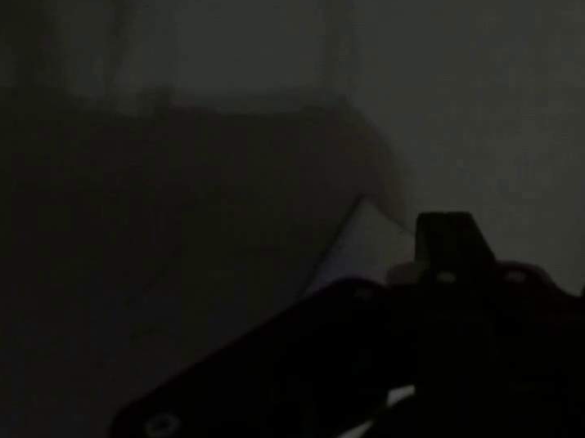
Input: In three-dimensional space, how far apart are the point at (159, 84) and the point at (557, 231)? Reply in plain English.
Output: In the real scene, the point at (159, 84) and the point at (557, 231) are separated by 8.3 in, point to point.
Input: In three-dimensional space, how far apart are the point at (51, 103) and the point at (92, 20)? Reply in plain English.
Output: In the real scene, the point at (51, 103) and the point at (92, 20) are separated by 1.3 in, point to point.
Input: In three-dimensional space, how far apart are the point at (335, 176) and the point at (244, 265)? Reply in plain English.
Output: In the real scene, the point at (335, 176) and the point at (244, 265) are separated by 2.1 in, point to point.
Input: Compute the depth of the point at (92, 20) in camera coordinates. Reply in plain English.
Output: From where the picture was taken, the point at (92, 20) is about 8.4 in away.
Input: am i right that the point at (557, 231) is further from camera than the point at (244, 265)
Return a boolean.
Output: true
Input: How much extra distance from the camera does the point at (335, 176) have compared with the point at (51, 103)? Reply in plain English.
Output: Compared with the point at (51, 103), the point at (335, 176) is farther from the lens by 1.7 in.
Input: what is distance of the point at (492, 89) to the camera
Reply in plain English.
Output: The point at (492, 89) lies at roughly 11.2 in from the camera.
